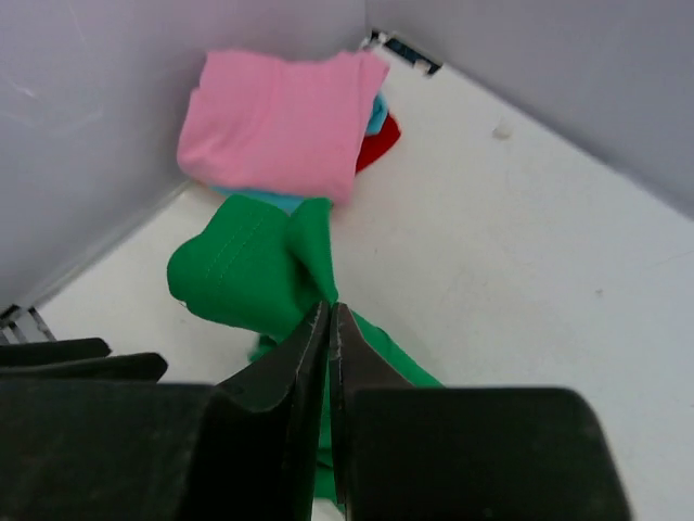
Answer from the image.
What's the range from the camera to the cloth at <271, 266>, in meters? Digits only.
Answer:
0.166
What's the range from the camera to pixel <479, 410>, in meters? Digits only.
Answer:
0.034
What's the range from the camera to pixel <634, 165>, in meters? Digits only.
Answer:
0.581
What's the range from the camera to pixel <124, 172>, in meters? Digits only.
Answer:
0.586
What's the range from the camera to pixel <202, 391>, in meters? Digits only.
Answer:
0.034
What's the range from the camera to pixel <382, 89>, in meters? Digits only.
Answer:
0.682
